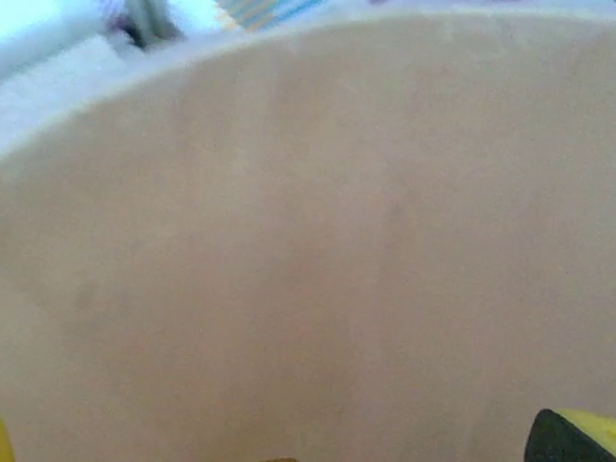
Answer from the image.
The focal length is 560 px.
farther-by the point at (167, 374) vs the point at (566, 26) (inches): 2.4
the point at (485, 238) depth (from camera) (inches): 6.8
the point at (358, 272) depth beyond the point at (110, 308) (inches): 1.7
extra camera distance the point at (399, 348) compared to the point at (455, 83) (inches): 3.6
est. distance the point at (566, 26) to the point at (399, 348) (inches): 5.4
